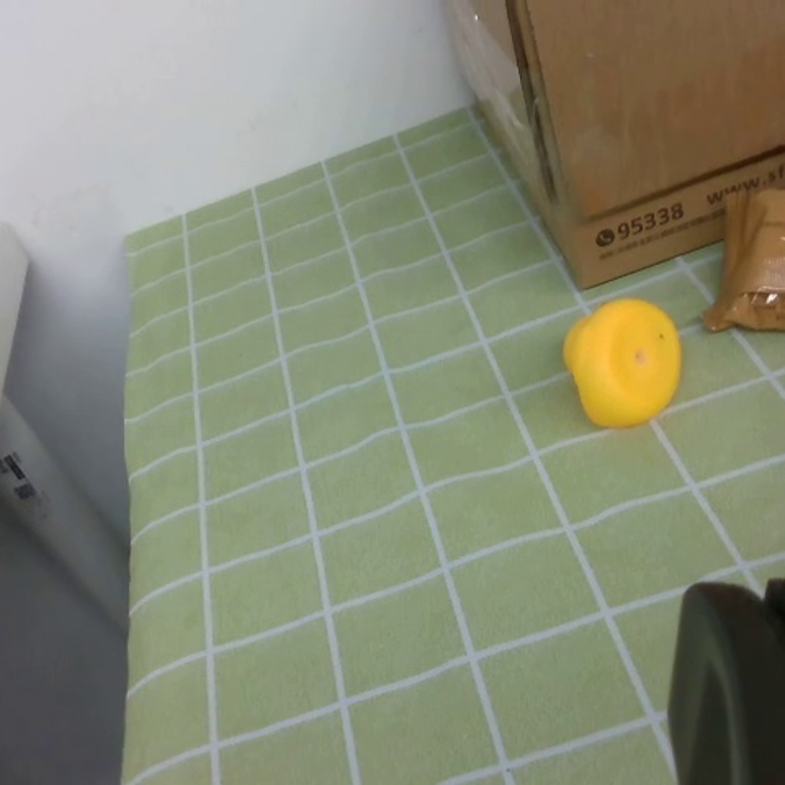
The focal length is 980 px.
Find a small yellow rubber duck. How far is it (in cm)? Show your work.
Pixel: (622, 352)
Endpoints: (604, 305), (650, 418)
Span in pixels = √((650 − 604)² + (418 − 305)²) = 122 px
Physical span ≈ 4.8 cm
Distance = focal length × physical span ÷ span in pixels = 980 × 4.8 ÷ 122 = 38.6 cm
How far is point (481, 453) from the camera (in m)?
0.413
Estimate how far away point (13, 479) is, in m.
0.649
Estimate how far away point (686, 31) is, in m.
0.379
